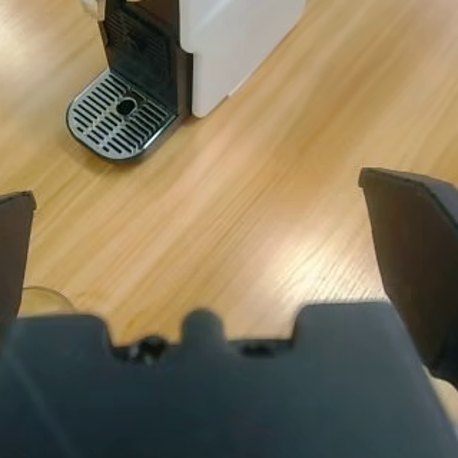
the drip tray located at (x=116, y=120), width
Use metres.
The real-world width of the drip tray located at (x=116, y=120) is close to 0.084 metres.

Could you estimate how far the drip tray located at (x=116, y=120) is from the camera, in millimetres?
Measured from the camera, the drip tray located at (x=116, y=120) is 380 millimetres away.

